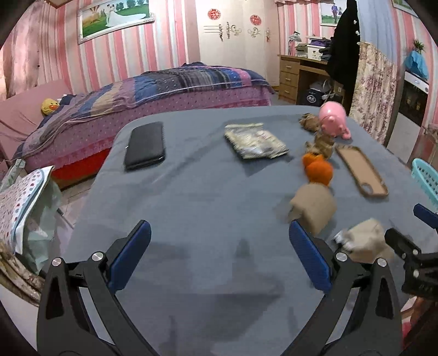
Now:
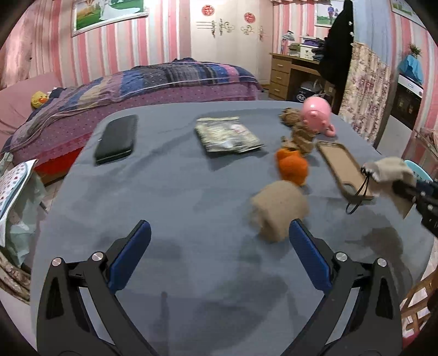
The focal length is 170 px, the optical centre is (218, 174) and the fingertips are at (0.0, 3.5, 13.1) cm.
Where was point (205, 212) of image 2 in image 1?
[247, 215]
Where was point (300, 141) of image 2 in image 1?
[322, 146]
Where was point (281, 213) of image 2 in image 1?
[317, 213]
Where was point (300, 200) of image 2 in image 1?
[329, 201]
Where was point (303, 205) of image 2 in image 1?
[332, 205]
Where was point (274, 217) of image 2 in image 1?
[312, 216]
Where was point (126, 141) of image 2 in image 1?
[155, 148]
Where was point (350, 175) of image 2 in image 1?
[367, 176]
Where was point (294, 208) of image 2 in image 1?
[325, 208]
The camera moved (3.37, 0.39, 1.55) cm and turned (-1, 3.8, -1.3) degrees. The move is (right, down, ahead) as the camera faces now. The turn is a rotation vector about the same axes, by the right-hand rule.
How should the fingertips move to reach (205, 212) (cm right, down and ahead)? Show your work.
Match in image 1: (247, 215)
Lens distortion: small
Without the rotation = (247, 215) rotated by (1, -3.8, 1.3) degrees = (235, 212)
Parallax in x = 235 - 205 = 30 px
Pixels from centre = 235 - 218 = 17 px
Depth = (focal length * move right - pixels from centre * move ahead) / parallax = (170 * 3.37 - 17 * 1.55) / 30 = (572.9 - 26.35) / 30 = 546.55 / 30 = 18.2 cm
Right of the camera = (x - centre x) * depth / focal length = (205 - 218) * 18.2 / 170 = -1.4 cm
Down from the camera = (y - centre y) * depth / focal length = (212 - 174) * 18.2 / 170 = 4.1 cm
Offset = (right, down, depth) - fingertips = (-1.4, 4.1, 18.2) - (0.0, 3.5, 13.1) = (-1.4, 0.6, 5.1) cm
Would closing now pinch that exact spot? no
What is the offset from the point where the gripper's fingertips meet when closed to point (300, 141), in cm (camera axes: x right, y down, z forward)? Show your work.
Match in image 1: (322, 146)
Lens distortion: too large to triangulate
Depth by eye ~ 25.4 cm
Right of the camera ~ 13.5 cm
Down from the camera ~ -5.4 cm
Offset = (right, down, depth) - fingertips = (13.5, -5.4, 25.4) - (0.0, 3.5, 13.1) = (13.5, -8.9, 12.3) cm
Would closing now pinch that exact spot? no
